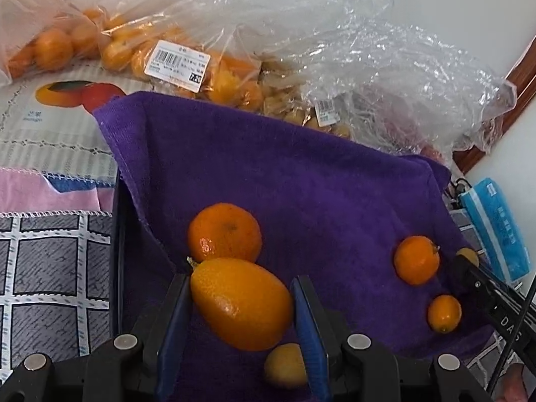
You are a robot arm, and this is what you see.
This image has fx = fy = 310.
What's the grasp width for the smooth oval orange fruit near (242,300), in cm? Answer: 4.0cm
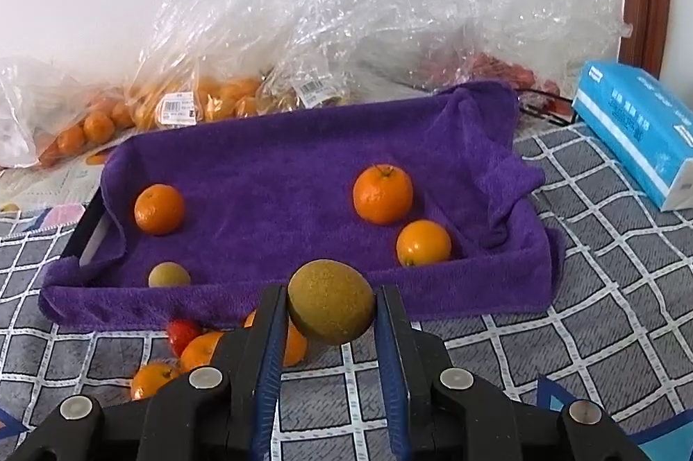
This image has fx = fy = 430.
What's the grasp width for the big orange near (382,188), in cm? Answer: 4.1cm
